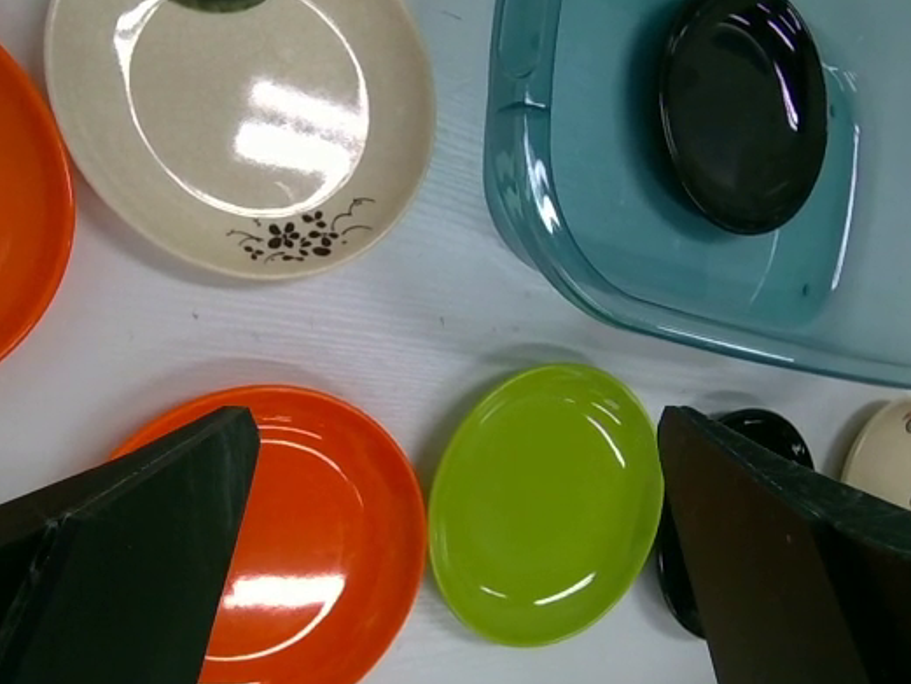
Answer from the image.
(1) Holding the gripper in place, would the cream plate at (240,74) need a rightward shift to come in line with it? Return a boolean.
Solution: true
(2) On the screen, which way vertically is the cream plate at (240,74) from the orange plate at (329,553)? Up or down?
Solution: up
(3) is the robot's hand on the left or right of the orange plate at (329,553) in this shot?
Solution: right
